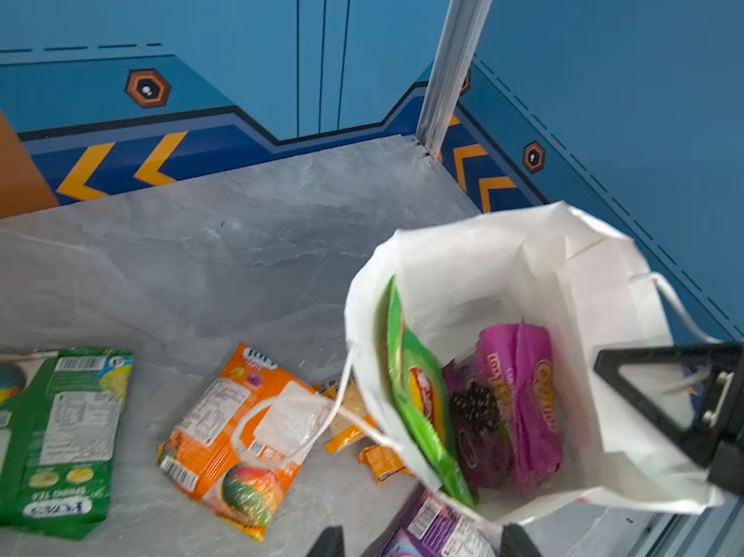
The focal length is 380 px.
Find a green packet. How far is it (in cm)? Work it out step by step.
Position in the image: (21, 438)
Opposite edges: (11, 355), (17, 529)
Size in pixels = sqrt((17 - 11)^2 + (529 - 355)^2) = 174 px
Real size ≈ 15.0 cm
Distance = focal length * real size / size in pixels = 380 * 15.0 / 174 = 32.8 cm
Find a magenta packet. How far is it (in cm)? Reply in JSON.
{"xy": [517, 397], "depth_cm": 33.5}
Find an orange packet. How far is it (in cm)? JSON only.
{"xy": [234, 445], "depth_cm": 36.2}
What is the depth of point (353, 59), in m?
0.58
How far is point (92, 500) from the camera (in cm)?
32.9
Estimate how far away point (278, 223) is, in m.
0.55
